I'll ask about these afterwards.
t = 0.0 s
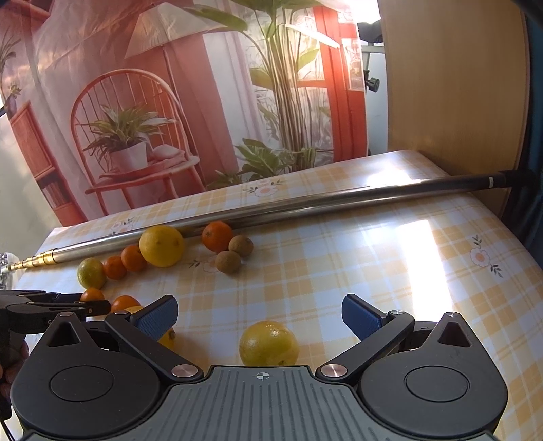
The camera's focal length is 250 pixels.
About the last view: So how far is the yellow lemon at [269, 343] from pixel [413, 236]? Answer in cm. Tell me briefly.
Just about 21.9 cm.
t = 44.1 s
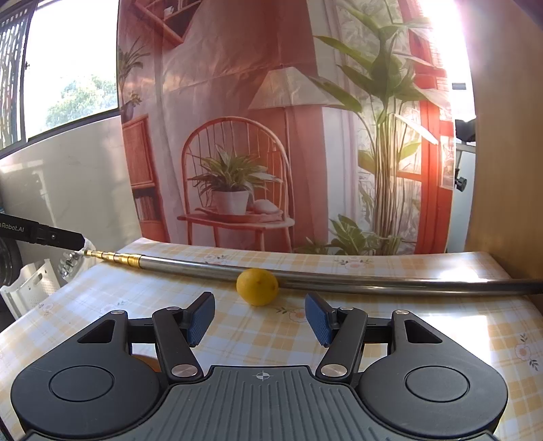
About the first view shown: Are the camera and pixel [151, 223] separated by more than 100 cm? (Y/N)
N.
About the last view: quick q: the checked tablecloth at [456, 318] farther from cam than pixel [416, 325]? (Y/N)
Y.
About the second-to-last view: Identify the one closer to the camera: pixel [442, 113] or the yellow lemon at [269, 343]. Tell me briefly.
the yellow lemon at [269, 343]
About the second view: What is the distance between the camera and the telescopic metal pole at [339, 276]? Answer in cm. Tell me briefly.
The telescopic metal pole at [339, 276] sits about 36.2 cm away.
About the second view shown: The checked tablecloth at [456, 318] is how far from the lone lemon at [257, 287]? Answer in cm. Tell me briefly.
Estimated: 28.9 cm.
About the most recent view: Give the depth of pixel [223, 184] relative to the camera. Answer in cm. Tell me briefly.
Somewhere near 85.1 cm.
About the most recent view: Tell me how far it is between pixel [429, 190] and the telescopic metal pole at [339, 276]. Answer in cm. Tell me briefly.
I get 46.7 cm.
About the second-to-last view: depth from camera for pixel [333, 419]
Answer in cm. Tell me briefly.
That's 4.1 cm.
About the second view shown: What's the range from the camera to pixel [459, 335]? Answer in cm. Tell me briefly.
Approximately 23.0 cm.
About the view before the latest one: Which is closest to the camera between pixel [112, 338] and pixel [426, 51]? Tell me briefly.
It looks like pixel [112, 338] is nearer.
